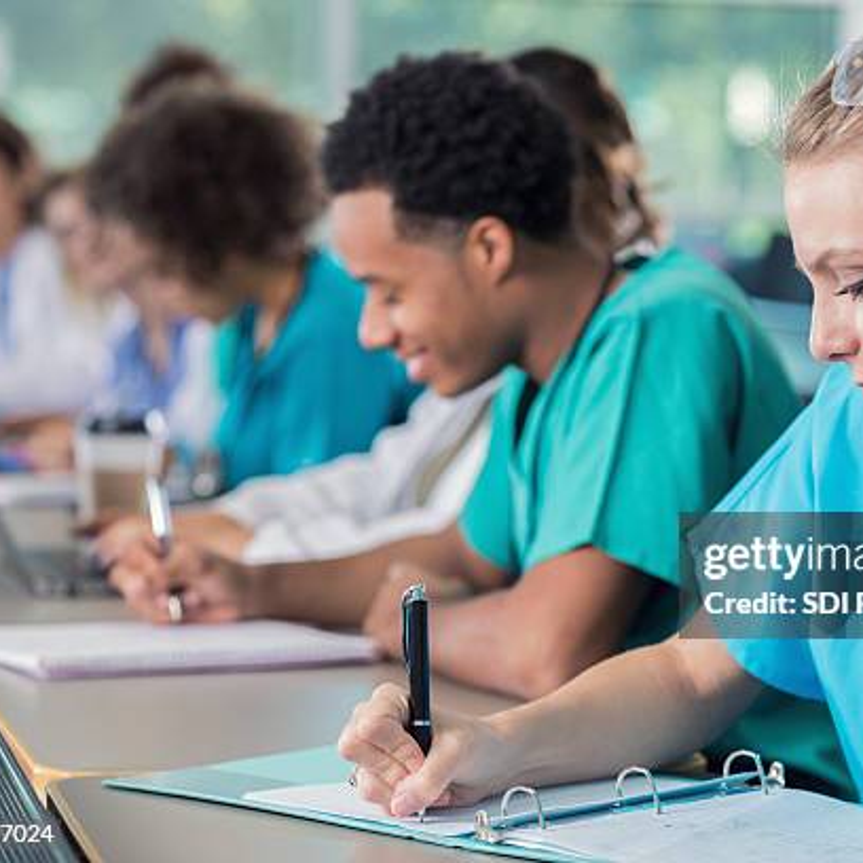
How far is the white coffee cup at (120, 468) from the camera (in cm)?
270.1
